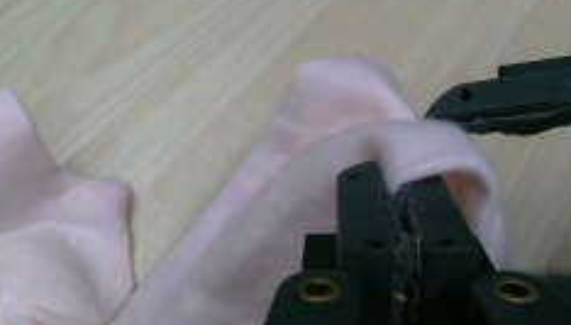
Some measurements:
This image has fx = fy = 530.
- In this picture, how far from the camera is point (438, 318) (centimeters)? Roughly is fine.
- Roughly 7 centimetres.
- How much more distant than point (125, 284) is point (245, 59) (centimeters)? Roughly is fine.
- Roughly 5 centimetres.
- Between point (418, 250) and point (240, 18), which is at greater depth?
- Point (240, 18).
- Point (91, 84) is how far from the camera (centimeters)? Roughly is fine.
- Roughly 22 centimetres.
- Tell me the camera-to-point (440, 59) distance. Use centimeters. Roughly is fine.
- Roughly 25 centimetres.
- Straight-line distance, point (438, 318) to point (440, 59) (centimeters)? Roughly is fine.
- Roughly 19 centimetres.
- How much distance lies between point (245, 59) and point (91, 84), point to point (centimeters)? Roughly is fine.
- Roughly 6 centimetres.
